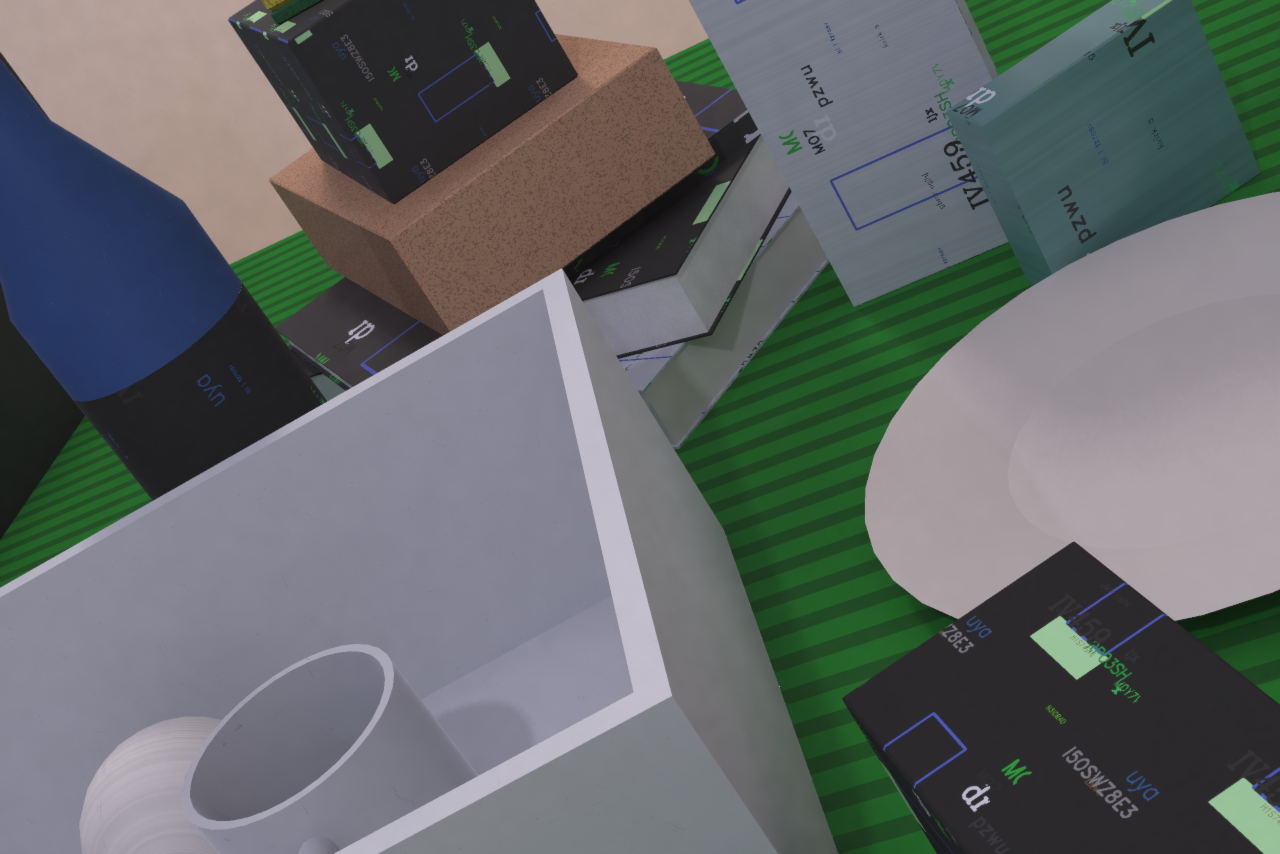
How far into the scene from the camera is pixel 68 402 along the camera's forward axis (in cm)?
117.6

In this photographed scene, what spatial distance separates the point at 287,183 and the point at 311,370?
3.64 inches

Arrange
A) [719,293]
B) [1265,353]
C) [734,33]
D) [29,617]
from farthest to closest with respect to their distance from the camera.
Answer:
[719,293] → [734,33] → [29,617] → [1265,353]

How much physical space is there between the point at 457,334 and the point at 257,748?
156 mm

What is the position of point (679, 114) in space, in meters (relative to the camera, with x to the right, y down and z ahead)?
(0.016, -0.129, 0.763)

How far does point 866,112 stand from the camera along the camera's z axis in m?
0.72

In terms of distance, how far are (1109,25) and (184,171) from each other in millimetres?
2790

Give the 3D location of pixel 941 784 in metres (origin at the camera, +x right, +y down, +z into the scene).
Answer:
(0.065, 0.077, 0.399)

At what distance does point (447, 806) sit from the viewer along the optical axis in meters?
0.40

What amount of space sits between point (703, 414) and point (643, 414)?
5.19 inches

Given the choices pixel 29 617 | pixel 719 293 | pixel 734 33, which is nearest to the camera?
pixel 29 617

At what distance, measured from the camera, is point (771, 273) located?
0.79 metres

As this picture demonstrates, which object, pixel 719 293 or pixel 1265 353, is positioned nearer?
pixel 1265 353

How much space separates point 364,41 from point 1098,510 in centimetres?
34.8

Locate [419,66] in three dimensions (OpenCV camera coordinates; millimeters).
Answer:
(-89, -145, 744)

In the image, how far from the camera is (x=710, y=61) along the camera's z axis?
112.4cm

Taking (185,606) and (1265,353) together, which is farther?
(185,606)

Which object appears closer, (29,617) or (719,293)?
(29,617)

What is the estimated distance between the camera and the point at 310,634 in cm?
66.7

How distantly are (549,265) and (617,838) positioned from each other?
1.247 feet

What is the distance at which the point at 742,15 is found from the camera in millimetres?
705

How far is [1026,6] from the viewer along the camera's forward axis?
0.94 m

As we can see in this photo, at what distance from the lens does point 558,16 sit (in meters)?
3.03
